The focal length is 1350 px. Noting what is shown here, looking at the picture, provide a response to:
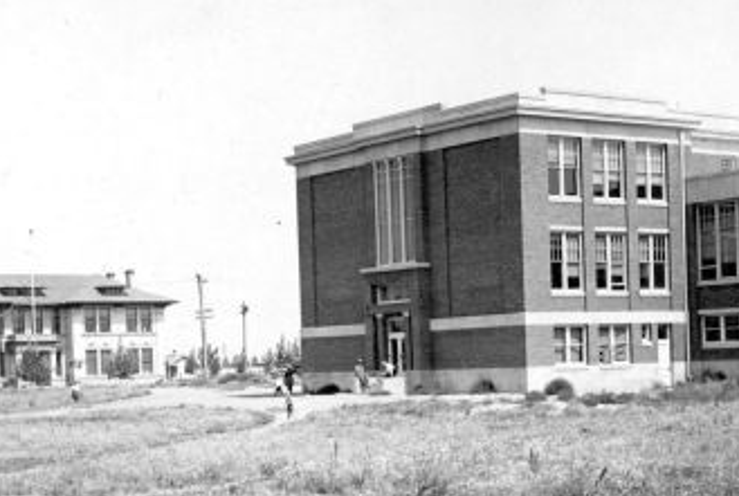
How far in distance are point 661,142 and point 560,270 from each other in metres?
7.89

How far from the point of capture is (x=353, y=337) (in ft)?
204

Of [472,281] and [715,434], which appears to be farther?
[472,281]

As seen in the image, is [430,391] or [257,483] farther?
[430,391]

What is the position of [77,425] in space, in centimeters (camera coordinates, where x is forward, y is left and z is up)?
(4490, 946, -577)

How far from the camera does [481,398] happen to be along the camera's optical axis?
161 feet

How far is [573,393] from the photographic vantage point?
5066 cm

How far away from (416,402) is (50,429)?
41.0 ft

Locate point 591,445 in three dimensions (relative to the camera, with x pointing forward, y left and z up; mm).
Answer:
(27023, -4472, -3983)

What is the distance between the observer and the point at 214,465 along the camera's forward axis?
26.1m

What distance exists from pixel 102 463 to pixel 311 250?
36899mm

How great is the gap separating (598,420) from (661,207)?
78.2ft

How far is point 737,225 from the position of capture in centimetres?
5729

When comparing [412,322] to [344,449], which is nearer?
[344,449]

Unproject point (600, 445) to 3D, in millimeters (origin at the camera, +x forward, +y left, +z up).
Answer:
(26886, -4632, -3964)

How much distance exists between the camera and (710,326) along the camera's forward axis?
193ft

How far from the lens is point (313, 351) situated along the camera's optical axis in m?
65.1

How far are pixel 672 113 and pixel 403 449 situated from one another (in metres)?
33.0

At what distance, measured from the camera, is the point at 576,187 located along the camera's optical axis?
54.6m

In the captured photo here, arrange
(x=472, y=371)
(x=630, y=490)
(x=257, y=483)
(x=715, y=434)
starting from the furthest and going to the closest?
(x=472, y=371)
(x=715, y=434)
(x=257, y=483)
(x=630, y=490)

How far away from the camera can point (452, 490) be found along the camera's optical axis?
65.5 ft

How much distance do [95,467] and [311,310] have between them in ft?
124

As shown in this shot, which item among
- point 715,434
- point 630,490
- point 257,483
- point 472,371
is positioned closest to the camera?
point 630,490
